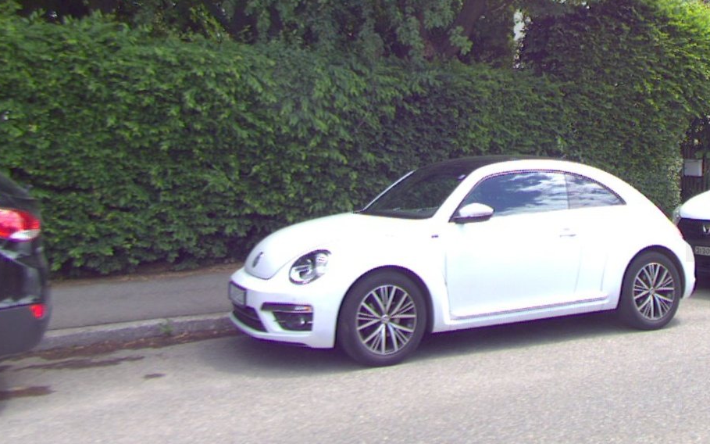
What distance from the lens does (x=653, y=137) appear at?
471 inches

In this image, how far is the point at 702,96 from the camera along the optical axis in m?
11.9

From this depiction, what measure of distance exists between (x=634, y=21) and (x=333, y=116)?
542 centimetres

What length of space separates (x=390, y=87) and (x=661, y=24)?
16.6 feet

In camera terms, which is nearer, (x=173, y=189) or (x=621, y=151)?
(x=173, y=189)

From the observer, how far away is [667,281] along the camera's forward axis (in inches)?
262

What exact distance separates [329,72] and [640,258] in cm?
433

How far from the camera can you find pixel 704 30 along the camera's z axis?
38.1ft

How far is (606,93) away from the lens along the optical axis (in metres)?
11.1

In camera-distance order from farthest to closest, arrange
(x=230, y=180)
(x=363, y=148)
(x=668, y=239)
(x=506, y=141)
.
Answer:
(x=506, y=141), (x=363, y=148), (x=230, y=180), (x=668, y=239)

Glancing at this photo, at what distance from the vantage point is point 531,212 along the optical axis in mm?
6153

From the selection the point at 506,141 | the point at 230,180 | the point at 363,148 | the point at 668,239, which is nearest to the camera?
the point at 668,239

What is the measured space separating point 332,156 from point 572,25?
4.54 meters

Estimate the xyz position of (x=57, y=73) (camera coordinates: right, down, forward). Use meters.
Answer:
(-2.95, -1.45, 8.00)

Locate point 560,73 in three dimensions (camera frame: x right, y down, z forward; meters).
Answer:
(3.08, -2.12, 11.12)

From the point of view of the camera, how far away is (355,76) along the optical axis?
30.6 feet

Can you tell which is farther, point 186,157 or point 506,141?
point 506,141

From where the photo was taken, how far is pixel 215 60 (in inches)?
339

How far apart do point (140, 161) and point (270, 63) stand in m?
1.77

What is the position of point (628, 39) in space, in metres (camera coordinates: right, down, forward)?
(4.18, -2.66, 11.20)

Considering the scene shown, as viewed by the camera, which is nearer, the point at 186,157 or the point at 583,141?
the point at 186,157

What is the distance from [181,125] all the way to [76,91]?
3.62 feet

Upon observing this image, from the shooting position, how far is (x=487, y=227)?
5978 millimetres
